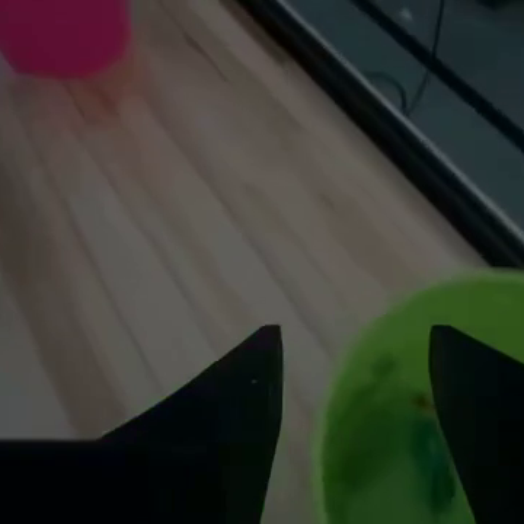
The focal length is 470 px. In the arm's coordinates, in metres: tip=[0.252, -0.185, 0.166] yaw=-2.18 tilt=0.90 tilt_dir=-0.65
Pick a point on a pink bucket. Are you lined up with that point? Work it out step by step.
Pink bucket: pixel (60, 37)
Where the gripper would land, going straight down: (338, 410)
Gap right in the image: about -0.201 m
Gap up in the image: about 0.293 m
Image right, in the arm's axes = (cos(yaw), sin(yaw)) = (cos(-2.18), sin(-2.18)) = (-0.572, -0.820)
Image up, in the arm's axes = (-sin(yaw), cos(yaw)) = (0.820, -0.572)
Move = gap right * image right + gap up * image up = -0.201 * (-0.572, -0.820) + 0.293 * (0.820, -0.572) = (0.355, -0.003) m
New position = tip + move = (0.252, -0.185) + (0.355, -0.003) = (0.607, -0.188) m
Distance to move = sqrt(0.355^2 + (-0.003)^2) = 0.355 m
Lined up (within 0.02 m)? 0.355 >= 0.02, so no
